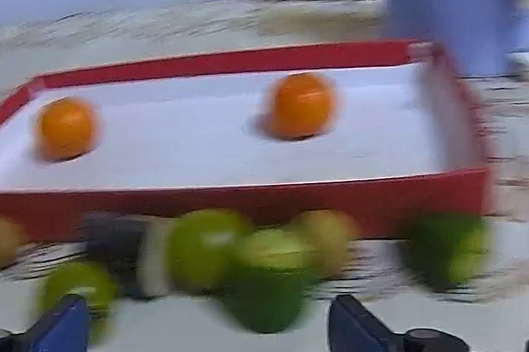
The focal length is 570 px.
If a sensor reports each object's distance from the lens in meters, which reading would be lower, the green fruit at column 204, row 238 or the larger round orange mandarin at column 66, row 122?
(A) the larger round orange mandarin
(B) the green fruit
(B)
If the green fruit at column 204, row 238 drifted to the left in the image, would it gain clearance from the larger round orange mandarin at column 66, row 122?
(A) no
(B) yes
(A)
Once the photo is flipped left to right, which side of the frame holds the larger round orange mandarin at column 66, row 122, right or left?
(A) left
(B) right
(B)
